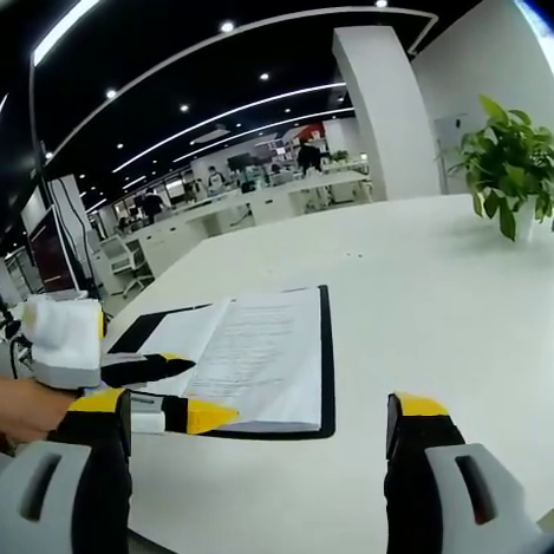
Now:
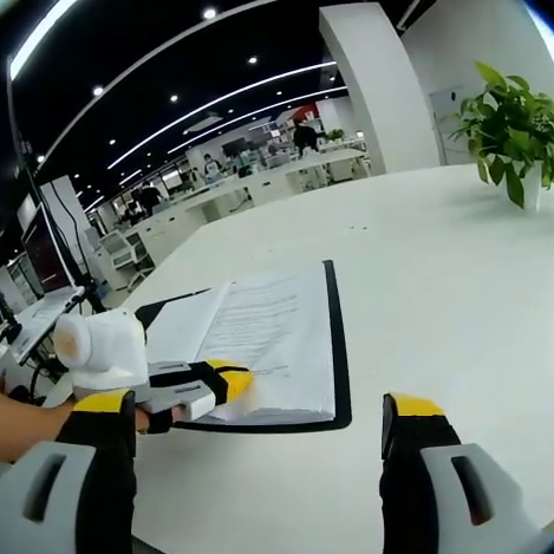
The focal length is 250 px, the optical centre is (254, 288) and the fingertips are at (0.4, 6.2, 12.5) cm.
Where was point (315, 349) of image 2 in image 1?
[306, 366]
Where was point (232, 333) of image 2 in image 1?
[229, 347]
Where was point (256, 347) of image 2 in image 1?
[252, 362]
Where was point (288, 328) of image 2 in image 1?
[283, 347]
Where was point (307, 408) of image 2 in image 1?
[295, 419]
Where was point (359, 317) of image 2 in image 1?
[350, 338]
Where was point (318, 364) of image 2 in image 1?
[308, 380]
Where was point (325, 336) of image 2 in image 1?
[316, 354]
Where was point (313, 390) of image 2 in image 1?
[302, 403]
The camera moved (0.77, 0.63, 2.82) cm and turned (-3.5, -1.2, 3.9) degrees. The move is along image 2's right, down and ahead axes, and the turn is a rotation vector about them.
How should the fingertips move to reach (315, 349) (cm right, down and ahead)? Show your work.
Same point in image 1: (306, 366)
Lens distortion: small
With the camera's turn undone = (306, 366) rotated by (3.5, 1.2, -3.9) degrees = (315, 346)
Disparity in y = 346 − 349 = -3 px, too small to triangulate
Depth by eye ≈ 27.0 cm
Right of the camera ≈ 6.9 cm
Down from the camera ≈ 6.8 cm
From the fingertips = (right, down, depth) − fingertips = (6.9, 6.8, 27.0) − (0.4, 6.2, 12.5) = (6.5, 0.6, 14.5) cm
Would closing now pinch that exact spot? no
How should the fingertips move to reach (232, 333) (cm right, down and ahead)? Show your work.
Same point in image 1: (229, 347)
Lens distortion: small
With the camera's turn undone = (229, 347) rotated by (3.5, 1.2, -3.9) degrees = (238, 332)
Disparity in x = 238 − 232 = 6 px, too small to triangulate
Depth by eye ≈ 35.6 cm
Right of the camera = (x − centre x) × depth ÷ focal length = (232 − 254) × 35.6 ÷ 250 = -3.1 cm
Down from the camera = (y − centre y) × depth ÷ focal length = (333 − 288) × 35.6 ÷ 250 = 6.4 cm
From the fingertips = (right, down, depth) − fingertips = (-3.1, 6.4, 35.6) − (0.4, 6.2, 12.5) = (-3.5, 0.2, 23.1) cm
Would closing now pinch that exact spot? no
